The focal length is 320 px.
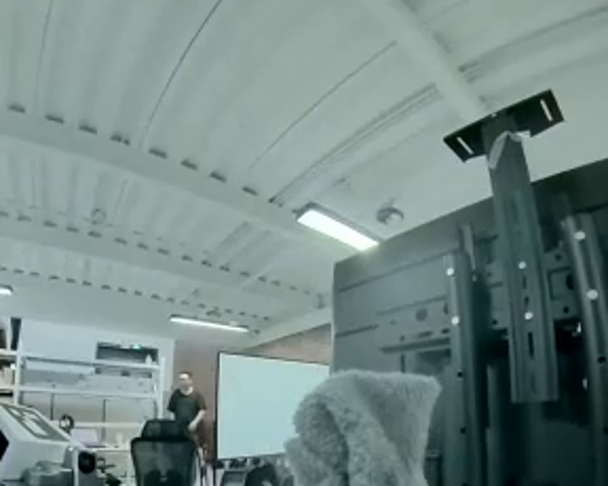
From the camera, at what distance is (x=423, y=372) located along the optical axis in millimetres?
632

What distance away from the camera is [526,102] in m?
0.586

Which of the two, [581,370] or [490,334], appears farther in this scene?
[490,334]

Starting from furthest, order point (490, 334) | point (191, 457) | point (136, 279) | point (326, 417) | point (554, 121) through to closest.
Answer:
point (136, 279)
point (191, 457)
point (554, 121)
point (490, 334)
point (326, 417)

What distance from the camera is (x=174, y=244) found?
357.0cm

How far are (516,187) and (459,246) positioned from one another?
180 millimetres

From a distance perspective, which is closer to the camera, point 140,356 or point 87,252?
point 87,252

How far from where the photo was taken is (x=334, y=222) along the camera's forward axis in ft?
7.597

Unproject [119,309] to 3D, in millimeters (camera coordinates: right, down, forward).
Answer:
(-2807, 830, 4629)

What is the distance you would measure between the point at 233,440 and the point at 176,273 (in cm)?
214.6

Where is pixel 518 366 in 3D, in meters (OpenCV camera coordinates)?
(0.335, 0.176, 0.400)

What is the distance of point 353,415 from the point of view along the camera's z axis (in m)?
0.087

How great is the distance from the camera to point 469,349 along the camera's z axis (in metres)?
0.446

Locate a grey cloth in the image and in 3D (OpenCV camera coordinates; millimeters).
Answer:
(362, 453), at (15, 58, 75)

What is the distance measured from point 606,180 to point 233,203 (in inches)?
97.16

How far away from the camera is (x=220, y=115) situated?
2106 millimetres

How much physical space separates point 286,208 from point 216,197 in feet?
2.070

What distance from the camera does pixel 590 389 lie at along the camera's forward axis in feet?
0.919
